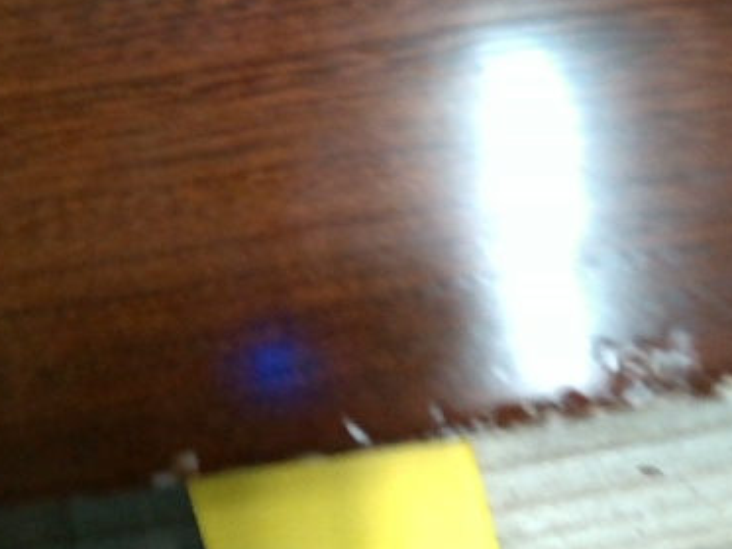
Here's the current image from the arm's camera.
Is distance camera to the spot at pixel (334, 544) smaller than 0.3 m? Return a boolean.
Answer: True
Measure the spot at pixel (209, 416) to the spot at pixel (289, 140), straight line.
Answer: The distance is about 0.035 m.
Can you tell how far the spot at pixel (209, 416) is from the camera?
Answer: Looks like 0.093 m.
